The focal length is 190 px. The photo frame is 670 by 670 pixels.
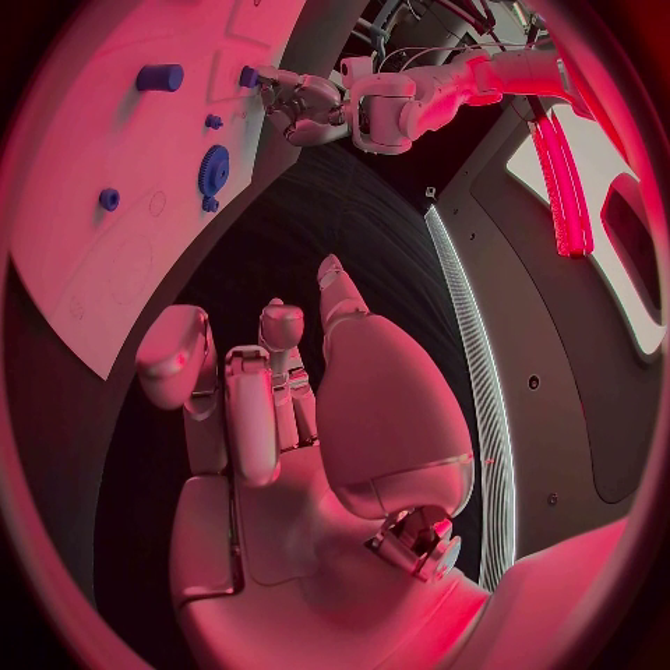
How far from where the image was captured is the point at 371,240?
1328 millimetres

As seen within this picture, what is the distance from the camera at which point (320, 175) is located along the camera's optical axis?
1.440m

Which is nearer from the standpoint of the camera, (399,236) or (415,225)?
(399,236)

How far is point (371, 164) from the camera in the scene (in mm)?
2501

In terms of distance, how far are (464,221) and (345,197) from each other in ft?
5.617

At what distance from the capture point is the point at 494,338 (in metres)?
1.193

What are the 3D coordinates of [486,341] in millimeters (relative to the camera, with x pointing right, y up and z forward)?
(1292, -39, 1239)

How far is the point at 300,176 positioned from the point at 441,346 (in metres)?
1.480

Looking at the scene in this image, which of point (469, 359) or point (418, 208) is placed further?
point (418, 208)

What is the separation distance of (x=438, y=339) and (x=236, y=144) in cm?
141.9

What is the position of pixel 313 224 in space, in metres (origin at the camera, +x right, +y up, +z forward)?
(-0.098, 0.535, 1.054)

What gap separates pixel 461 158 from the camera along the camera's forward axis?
212.8 centimetres

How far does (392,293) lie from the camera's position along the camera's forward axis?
1.157 m

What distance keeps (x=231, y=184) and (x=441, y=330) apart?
4.933 feet

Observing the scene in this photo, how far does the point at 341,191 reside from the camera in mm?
1475

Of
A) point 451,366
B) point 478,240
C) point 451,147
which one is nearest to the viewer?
point 451,366

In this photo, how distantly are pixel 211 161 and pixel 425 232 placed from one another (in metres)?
2.842

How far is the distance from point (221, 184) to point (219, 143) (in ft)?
0.161

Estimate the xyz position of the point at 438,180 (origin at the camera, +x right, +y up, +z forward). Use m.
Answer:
(1.870, 2.124, 2.496)

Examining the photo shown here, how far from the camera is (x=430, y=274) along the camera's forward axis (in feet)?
5.615

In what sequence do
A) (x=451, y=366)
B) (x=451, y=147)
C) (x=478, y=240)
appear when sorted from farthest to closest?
(x=451, y=147)
(x=478, y=240)
(x=451, y=366)

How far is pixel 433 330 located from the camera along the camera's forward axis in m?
1.250

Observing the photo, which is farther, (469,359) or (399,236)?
(399,236)
